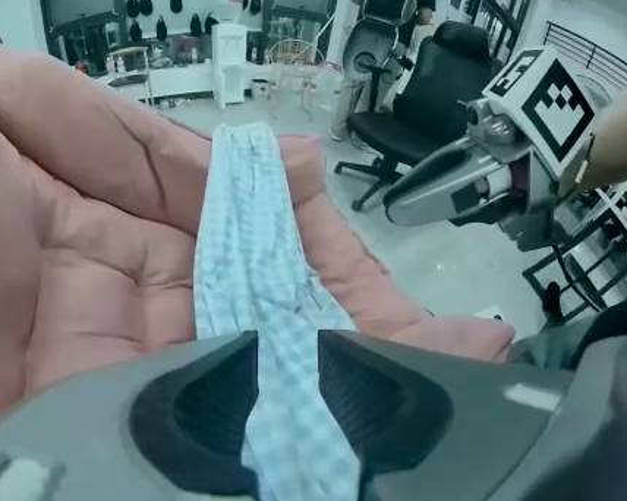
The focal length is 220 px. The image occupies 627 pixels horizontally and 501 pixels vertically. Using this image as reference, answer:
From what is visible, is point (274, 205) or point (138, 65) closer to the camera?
point (274, 205)

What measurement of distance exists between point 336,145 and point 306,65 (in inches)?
57.31

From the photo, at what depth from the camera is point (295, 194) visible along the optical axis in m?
0.515

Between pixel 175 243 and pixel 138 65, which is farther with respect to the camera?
pixel 138 65

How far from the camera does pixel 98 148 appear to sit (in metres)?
0.219

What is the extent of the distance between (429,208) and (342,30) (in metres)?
3.255

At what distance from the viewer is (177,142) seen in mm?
316

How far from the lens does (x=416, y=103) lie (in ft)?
3.610

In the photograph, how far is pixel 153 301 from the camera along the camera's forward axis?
0.960 feet

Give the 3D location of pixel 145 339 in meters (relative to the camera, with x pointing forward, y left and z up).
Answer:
(0.237, 0.216, -0.125)

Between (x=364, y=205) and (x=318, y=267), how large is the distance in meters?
0.934

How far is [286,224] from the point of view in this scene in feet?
1.237

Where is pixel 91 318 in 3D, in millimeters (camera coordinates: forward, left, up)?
(177, 247, -88)

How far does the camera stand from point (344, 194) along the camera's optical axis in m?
1.392

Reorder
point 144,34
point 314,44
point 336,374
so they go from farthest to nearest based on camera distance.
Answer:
point 314,44
point 144,34
point 336,374

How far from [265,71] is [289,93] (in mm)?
398

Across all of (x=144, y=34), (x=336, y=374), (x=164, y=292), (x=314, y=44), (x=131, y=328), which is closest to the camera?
(x=336, y=374)

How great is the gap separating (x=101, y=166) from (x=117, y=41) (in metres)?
2.917

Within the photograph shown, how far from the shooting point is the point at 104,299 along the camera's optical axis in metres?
0.206

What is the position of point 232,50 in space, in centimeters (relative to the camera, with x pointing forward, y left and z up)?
(155.3, 75.4, 195.8)

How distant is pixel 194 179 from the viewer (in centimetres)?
36.5

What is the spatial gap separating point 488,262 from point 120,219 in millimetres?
1860
